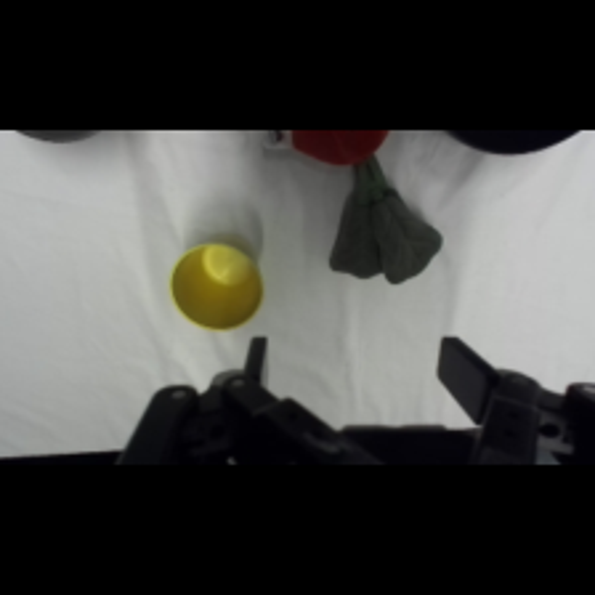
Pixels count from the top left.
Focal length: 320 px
Could you tell me the width of the yellow cup @ <216, 285>?
Answer:
3.4 inches
